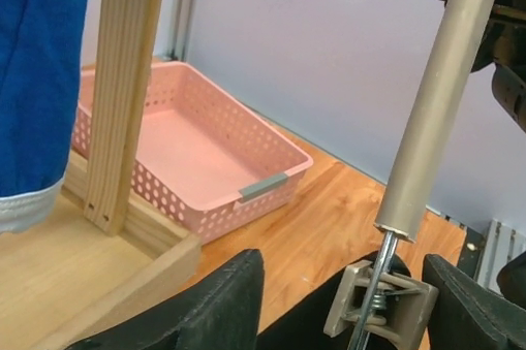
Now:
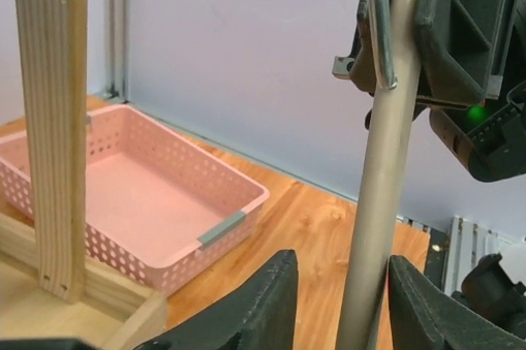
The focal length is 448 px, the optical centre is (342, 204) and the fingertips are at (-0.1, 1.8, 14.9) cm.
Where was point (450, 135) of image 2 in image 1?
[512, 97]
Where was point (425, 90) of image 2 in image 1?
out of view
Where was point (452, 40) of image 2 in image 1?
out of view
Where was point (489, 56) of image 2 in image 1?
out of view
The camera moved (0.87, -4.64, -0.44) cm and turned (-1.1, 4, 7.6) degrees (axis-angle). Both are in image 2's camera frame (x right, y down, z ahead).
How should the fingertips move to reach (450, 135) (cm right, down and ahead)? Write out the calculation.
Same point in image 1: (512, 97)
Lens distortion: small
Corrected for the turn = (512, 97) rotated by (1.1, -4, -7.6) degrees = (462, 71)
Shift in y = 71 - 135 = -64 px
Pixels from centre = 71 - 204 = -133 px
Depth = (focal length × move down - pixels from centre × move ahead) / shift = (448 × (-4.64) - (-133) × (-0.44)) / (-64) = (-2078.72 - 58.52) / (-64) = -2137.24 / (-64) = 33.4 cm
Right of the camera = (x - centre x) × depth / focal length = (450 - 342) × 33.4 / 448 = 8.1 cm
Down from the camera = (y - centre y) × depth / focal length = (135 - 204) × 33.4 / 448 = -5.1 cm
Offset = (right, down, depth) - fingertips = (8.1, -5.1, 33.4) - (-0.1, 1.8, 14.9) = (8.2, -6.9, 18.5) cm
Between the fingers? no
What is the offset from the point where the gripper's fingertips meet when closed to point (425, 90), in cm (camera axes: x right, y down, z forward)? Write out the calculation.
Same point in image 1: out of view, so can't triangulate
Depth by eye ≈ 18.0 cm
Right of the camera = (x - centre x) × depth / focal length = (425 - 342) × 18.0 / 448 = 3.3 cm
Down from the camera = (y - centre y) × depth / focal length = (90 - 204) × 18.0 / 448 = -4.6 cm
Offset = (right, down, depth) - fingertips = (3.3, -4.6, 18.0) - (-0.1, 1.8, 14.9) = (3.4, -6.4, 3.1) cm
Between the fingers? no
